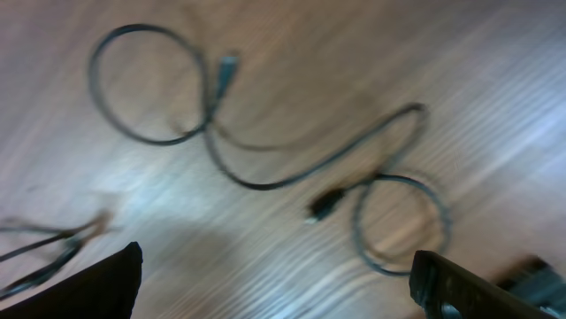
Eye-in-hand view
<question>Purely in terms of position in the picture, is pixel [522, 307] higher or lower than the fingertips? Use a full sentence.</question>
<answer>In the picture, pixel [522, 307] appears lower than the fingertips.</answer>
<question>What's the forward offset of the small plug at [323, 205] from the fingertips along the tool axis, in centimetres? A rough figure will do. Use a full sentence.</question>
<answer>In the pointing direction, the distance still to close between the jaws and the small plug at [323, 205] is 19 centimetres.</answer>
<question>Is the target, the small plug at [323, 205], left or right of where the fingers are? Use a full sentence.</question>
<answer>In the photo, the small plug at [323, 205] is found to the right of the gripper.</answer>
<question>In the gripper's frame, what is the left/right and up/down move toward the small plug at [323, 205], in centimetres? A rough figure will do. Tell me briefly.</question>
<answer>You'd move 5 centimetres to the right and 10 centimetres down.</answer>
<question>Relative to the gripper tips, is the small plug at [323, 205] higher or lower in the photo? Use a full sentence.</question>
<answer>The small plug at [323, 205] is higher in the photo.</answer>
